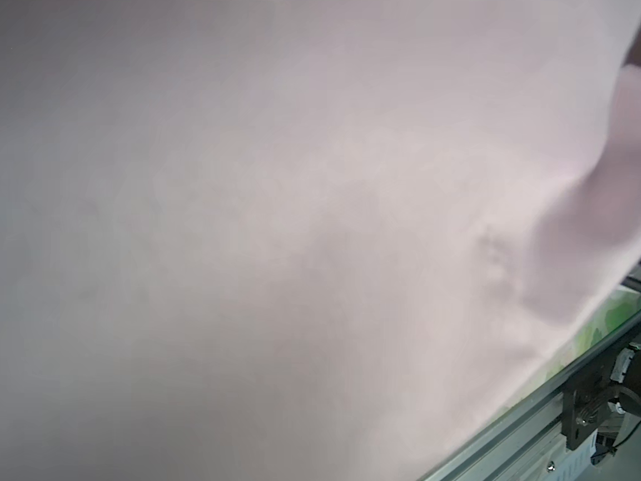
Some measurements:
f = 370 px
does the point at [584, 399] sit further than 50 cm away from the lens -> no
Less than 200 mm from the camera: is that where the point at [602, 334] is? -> no
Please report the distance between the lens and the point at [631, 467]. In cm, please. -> It's roughly 40.8 cm from the lens.
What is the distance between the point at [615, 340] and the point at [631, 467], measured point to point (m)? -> They're about 0.227 m apart.
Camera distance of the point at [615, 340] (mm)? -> I'd say 327 mm.
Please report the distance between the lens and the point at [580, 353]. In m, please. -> The point at [580, 353] sits about 0.302 m away.
